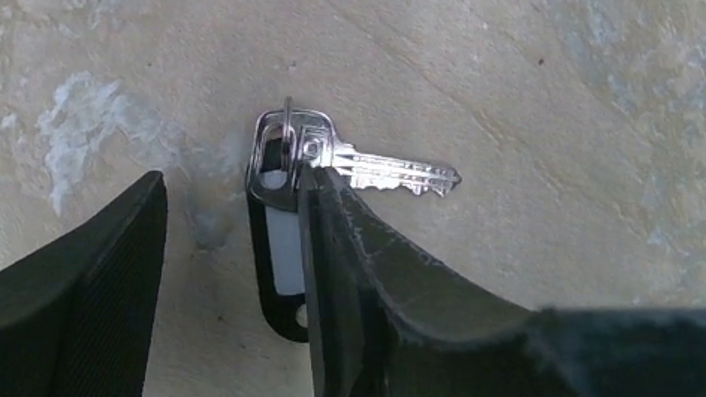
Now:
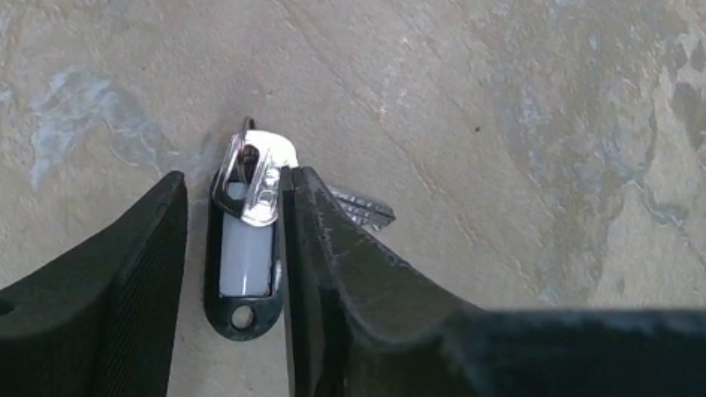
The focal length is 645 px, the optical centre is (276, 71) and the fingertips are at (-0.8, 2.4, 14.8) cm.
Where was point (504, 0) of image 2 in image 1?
out of view
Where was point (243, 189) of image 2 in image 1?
[283, 177]
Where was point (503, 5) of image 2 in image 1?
out of view
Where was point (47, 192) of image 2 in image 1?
[71, 214]
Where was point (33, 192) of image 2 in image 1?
[57, 217]
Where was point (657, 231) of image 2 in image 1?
out of view
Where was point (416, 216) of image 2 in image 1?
[485, 172]
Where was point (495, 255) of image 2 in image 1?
[587, 200]
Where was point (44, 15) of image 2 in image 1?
[34, 28]
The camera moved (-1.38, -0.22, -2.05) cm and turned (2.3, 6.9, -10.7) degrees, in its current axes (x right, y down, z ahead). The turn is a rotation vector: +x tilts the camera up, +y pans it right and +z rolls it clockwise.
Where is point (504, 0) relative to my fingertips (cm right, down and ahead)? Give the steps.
In image 1: out of view, so can't triangulate
Depth by eye ≈ 20.4 cm
Right of the camera = (x - centre x) × depth / focal length = (504 - 276) × 20.4 / 645 = 7.2 cm
Down from the camera = (y - centre y) × depth / focal length = (0 - 71) × 20.4 / 645 = -2.2 cm
Offset = (right, down, depth) - fingertips = (7.2, -2.2, 20.4) - (-0.8, 2.4, 14.8) = (8.0, -4.6, 5.6) cm
Between the fingers? no
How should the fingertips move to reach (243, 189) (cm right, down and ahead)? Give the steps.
In image 1: (283, 177)
Lens distortion: small
With the camera's turn undone = (283, 177) rotated by (-2.3, -6.9, 10.7) degrees = (183, 197)
Parallax in x = 183 - 243 = -60 px
Pixels from centre = 183 - 276 = -93 px
Depth = (focal length × move right - pixels from centre × move ahead) / parallax = (645 × (-1.38) - (-93) × (-2.05)) / (-60) = (-890.1 - 190.65) / (-60) = -1080.75 / (-60) = 18.0 cm
Right of the camera = (x - centre x) × depth / focal length = (243 - 276) × 18.0 / 645 = -0.9 cm
Down from the camera = (y - centre y) × depth / focal length = (189 - 71) × 18.0 / 645 = 3.3 cm
Offset = (right, down, depth) - fingertips = (-0.9, 3.3, 18.0) - (-0.8, 2.4, 14.8) = (-0.1, 0.9, 3.2) cm
Between the fingers? no
